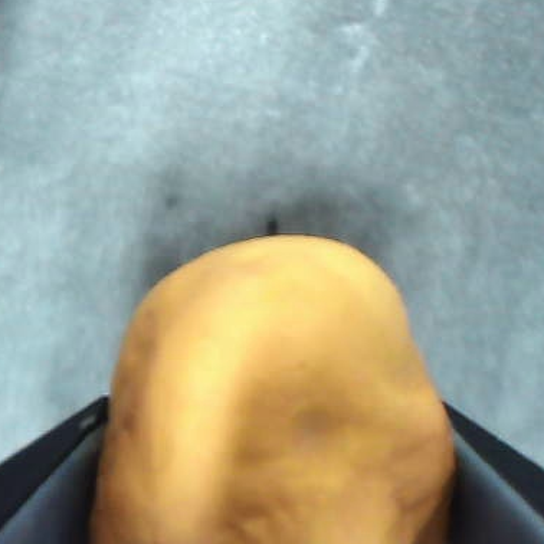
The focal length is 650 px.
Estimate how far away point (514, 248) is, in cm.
14.9
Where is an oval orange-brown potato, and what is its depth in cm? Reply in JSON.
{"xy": [278, 438], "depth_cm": 8.6}
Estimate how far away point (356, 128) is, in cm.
14.9
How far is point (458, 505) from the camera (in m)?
0.109
